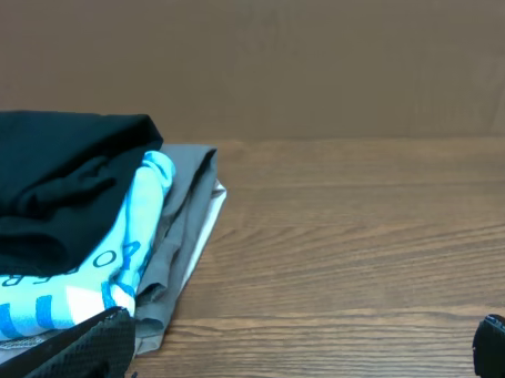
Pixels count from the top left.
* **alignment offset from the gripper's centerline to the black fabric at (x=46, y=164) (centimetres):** left 19.8, down 2.2
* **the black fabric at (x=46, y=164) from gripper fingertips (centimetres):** 27.0
